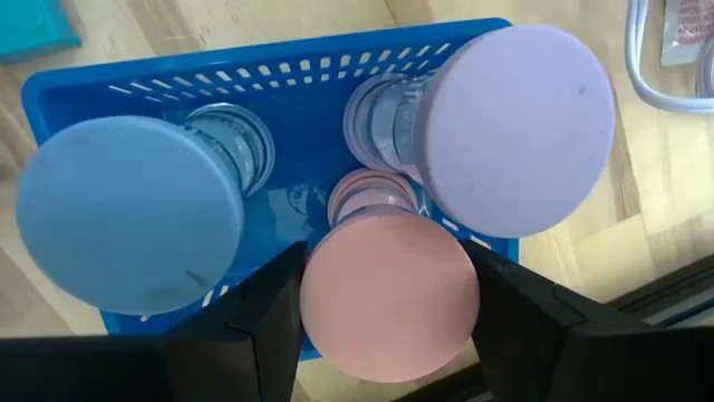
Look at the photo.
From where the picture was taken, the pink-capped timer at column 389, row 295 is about 8.2 cm away.
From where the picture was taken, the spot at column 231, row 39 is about 15.3 cm away.
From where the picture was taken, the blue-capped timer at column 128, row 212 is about 7.3 cm away.
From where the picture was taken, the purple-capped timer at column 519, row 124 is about 6.9 cm away.
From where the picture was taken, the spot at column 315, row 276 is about 8.2 cm away.
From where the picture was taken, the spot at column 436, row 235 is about 8.2 cm away.
